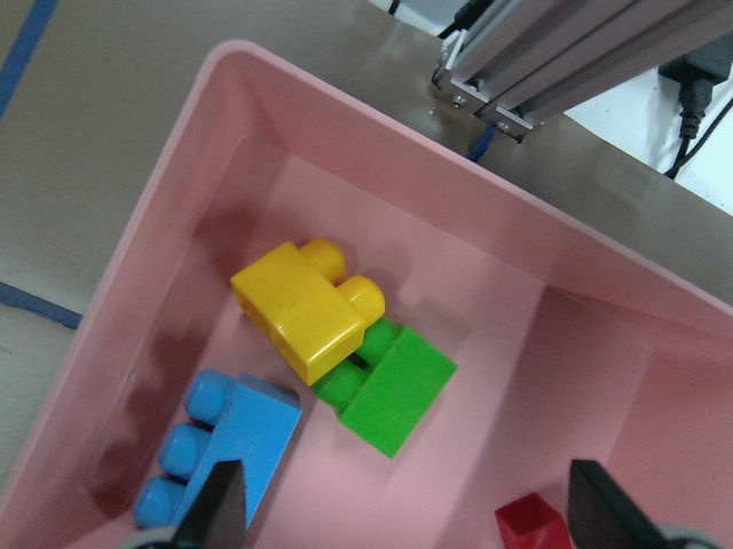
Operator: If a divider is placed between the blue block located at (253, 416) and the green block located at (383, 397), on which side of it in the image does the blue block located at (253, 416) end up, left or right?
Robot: Left
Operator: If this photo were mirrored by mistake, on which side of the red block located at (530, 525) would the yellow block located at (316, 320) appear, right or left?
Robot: Right
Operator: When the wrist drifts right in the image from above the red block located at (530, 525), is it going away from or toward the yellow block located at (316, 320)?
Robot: Away from
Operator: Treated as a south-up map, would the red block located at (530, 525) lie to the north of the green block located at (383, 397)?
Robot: Yes
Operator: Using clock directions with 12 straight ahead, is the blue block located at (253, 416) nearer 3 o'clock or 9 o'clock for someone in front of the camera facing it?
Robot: 3 o'clock
